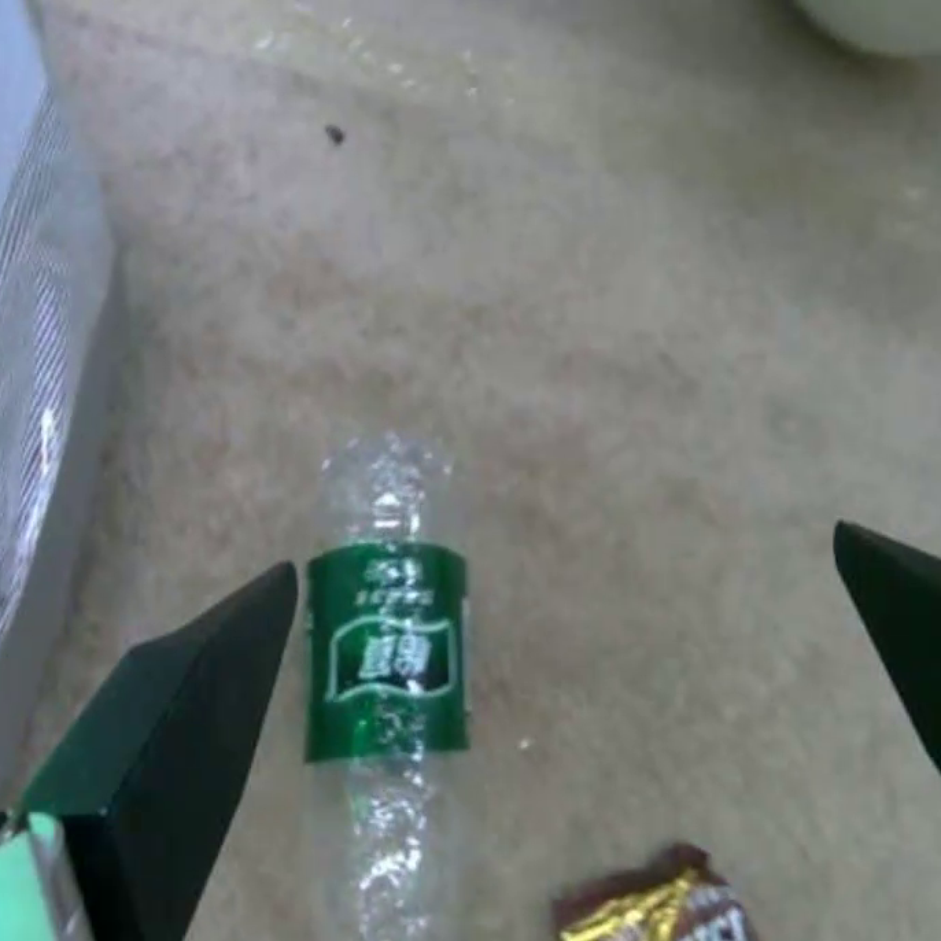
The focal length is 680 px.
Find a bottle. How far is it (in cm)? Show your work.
Location: (388, 580)
Edges: (308, 709), (467, 712)
Size in the image = √((467 - 308)² + (712 - 709)²) = 159 px
Real size ≈ 5.3 cm
Depth = focal length × real size / size in the image = 680 × 5.3 / 159 = 22.7 cm
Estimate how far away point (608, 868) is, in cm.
26.5
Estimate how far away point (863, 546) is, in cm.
11.8
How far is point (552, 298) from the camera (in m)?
0.354
